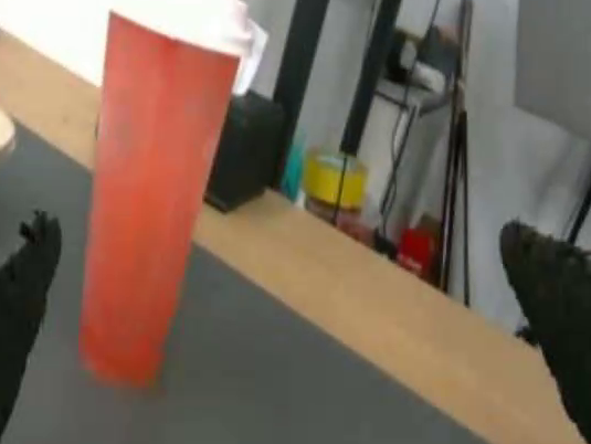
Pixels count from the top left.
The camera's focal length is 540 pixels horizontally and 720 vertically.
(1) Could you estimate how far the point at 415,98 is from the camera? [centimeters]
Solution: Around 182.0 cm.
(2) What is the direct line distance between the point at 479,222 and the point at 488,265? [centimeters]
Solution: Around 16.7 cm, point to point.
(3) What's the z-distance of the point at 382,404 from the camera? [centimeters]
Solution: 47.6 cm.
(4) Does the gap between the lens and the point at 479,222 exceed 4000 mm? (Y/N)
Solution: N.
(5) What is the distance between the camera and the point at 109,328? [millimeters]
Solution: Roughly 326 mm.
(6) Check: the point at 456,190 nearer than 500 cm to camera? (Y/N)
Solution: Y.
